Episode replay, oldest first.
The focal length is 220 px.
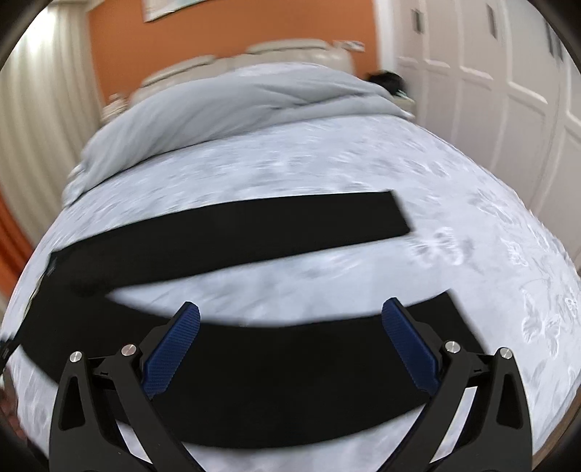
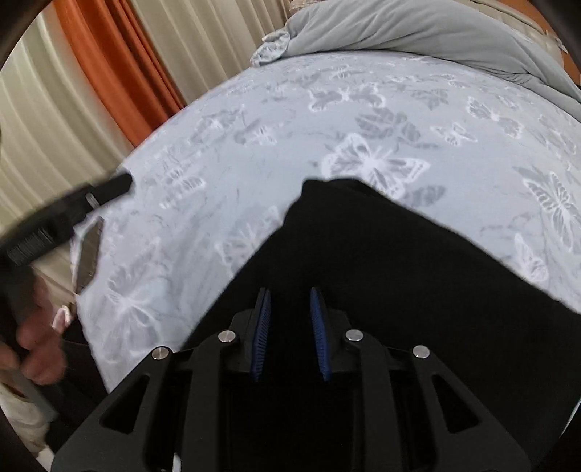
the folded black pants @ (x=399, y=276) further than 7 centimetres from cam yes
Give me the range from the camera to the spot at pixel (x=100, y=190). It's 9.1 centimetres away.
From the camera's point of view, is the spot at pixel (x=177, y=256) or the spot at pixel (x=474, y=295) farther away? That would be the spot at pixel (x=177, y=256).
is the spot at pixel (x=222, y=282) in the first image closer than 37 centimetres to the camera yes
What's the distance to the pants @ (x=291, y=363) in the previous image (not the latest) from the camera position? I'd estimate 20.1 centimetres.
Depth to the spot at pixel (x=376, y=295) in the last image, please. About 12.3 centimetres from the camera.
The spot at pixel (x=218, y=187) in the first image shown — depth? Maybe 48.9 centimetres.
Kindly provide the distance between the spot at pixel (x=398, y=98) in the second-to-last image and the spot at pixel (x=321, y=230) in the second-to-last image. Roughly 177.4 centimetres in a straight line.
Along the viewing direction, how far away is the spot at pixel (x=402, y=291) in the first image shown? Depth: 24.6 centimetres.
